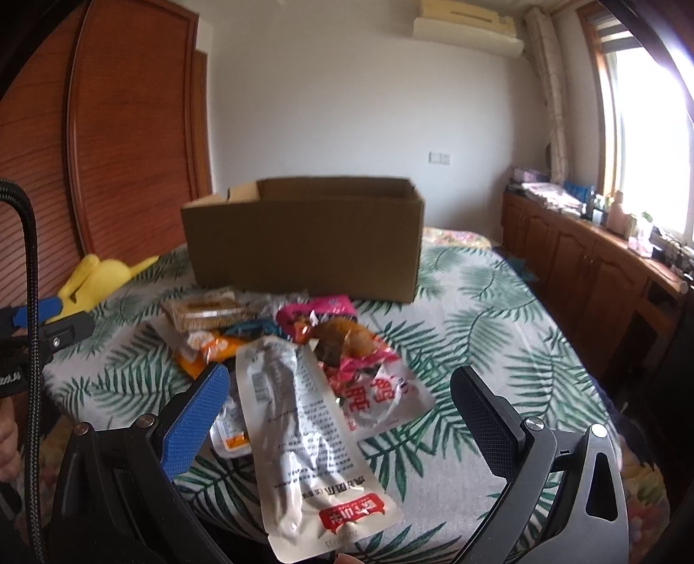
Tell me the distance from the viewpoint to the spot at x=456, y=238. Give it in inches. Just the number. 49.9
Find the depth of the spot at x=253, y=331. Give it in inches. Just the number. 9.6
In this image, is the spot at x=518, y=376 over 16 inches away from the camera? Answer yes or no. No.
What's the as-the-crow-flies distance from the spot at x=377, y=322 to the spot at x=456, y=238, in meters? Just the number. 1.166
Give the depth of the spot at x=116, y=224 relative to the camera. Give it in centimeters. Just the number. 71.1
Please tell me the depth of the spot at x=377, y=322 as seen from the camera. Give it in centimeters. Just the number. 28.4
